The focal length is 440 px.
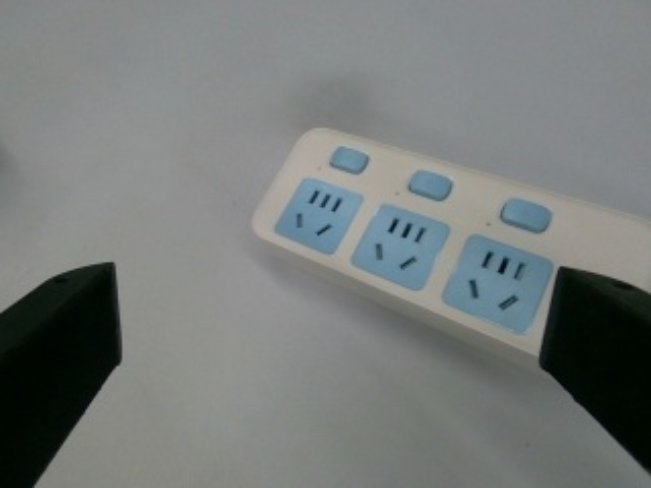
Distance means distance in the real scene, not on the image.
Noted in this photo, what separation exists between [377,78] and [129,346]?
0.217 m

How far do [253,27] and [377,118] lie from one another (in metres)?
0.134

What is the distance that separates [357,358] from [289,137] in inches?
5.52

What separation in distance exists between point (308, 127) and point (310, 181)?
0.219 ft

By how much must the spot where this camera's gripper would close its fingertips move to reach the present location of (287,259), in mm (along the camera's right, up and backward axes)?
(-17, 1, -106)

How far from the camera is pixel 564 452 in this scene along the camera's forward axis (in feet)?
0.589

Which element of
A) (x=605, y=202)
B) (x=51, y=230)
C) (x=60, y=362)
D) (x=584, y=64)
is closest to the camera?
(x=60, y=362)

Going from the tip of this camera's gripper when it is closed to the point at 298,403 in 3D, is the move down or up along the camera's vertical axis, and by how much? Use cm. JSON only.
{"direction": "down", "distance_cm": 6.6}

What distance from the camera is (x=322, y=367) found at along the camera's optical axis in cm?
21.0

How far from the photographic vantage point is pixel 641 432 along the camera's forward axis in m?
0.078

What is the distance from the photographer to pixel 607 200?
21.8 cm

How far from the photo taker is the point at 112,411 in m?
0.221

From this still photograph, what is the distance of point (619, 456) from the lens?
0.176 meters

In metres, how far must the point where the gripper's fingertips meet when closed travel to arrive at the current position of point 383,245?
0.090

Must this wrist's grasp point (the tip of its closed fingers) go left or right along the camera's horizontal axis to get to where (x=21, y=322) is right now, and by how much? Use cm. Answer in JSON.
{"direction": "left", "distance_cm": 4.6}

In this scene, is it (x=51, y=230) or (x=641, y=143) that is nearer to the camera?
(x=641, y=143)

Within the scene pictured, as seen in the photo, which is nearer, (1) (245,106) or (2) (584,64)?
(2) (584,64)

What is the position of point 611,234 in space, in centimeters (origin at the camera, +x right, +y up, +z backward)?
(11.2, 0.4, -18.5)

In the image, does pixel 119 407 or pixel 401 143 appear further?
pixel 401 143

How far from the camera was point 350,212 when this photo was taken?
208mm

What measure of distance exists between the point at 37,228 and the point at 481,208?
0.279 metres

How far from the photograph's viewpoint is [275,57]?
0.304 meters

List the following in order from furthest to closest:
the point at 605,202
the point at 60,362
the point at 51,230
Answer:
the point at 51,230 > the point at 605,202 > the point at 60,362

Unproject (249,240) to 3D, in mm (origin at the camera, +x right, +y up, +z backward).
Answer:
(-44, 2, -247)

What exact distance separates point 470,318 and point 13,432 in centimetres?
15.7

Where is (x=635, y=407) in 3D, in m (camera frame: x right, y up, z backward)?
(0.051, -0.027, -0.078)

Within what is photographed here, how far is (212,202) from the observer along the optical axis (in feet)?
0.866
